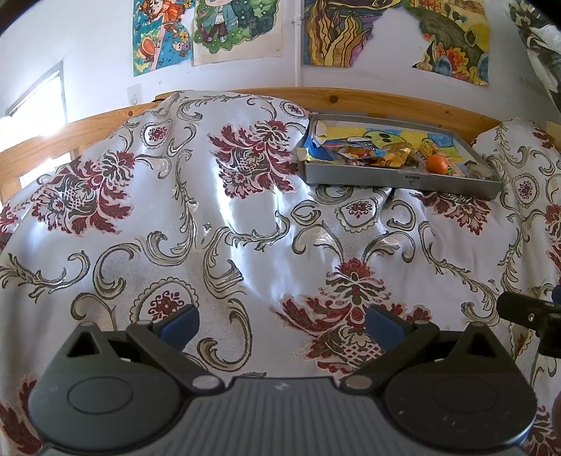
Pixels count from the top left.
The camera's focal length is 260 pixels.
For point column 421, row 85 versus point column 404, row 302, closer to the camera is point column 404, row 302.
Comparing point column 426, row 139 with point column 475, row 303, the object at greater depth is point column 426, row 139.
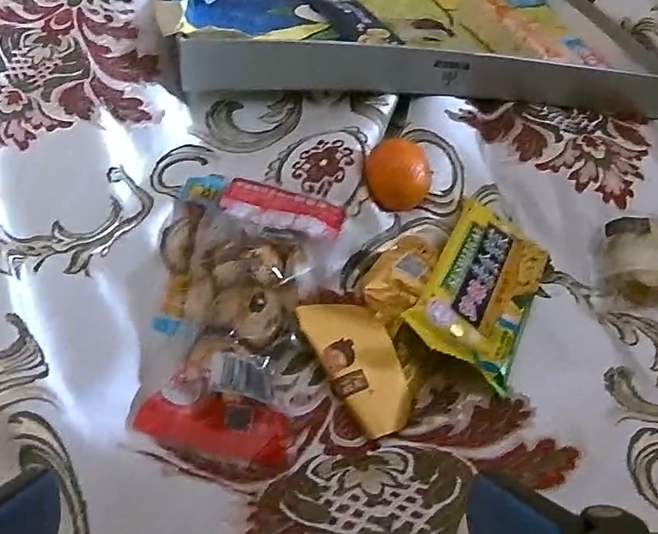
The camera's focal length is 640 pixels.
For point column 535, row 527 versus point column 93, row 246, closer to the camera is point column 535, row 527.
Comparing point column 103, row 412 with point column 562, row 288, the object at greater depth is point column 562, row 288.
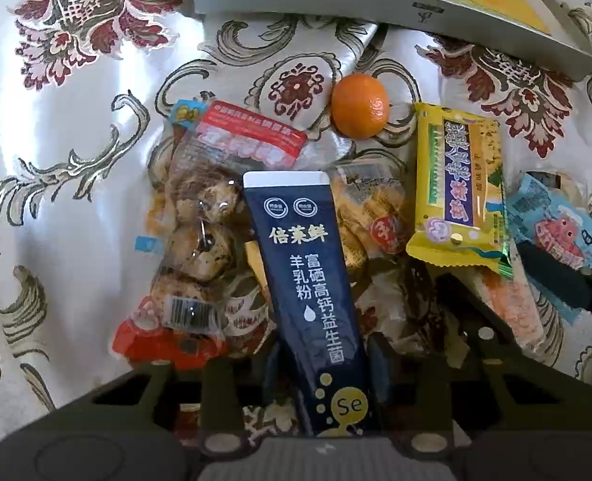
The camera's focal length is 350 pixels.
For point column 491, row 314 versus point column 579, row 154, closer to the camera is point column 491, row 314.
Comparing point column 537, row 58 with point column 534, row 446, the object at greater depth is point column 537, row 58.
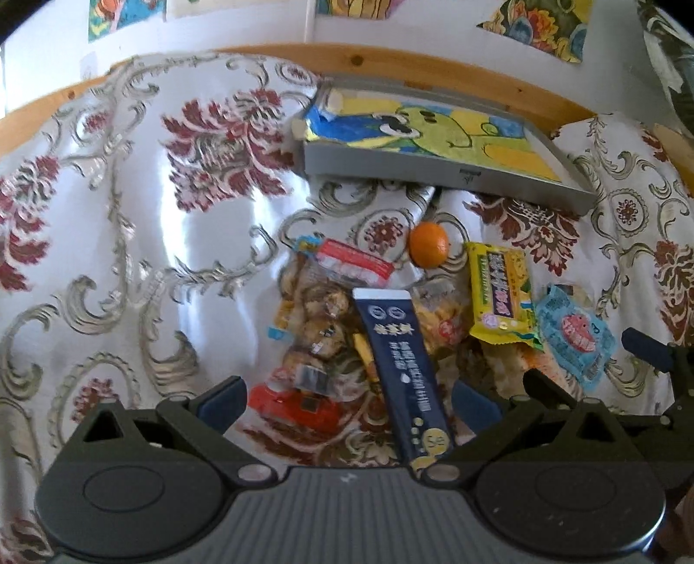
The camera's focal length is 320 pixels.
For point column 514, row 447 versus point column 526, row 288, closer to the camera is point column 514, row 447.
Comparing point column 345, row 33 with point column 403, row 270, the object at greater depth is point column 345, row 33.
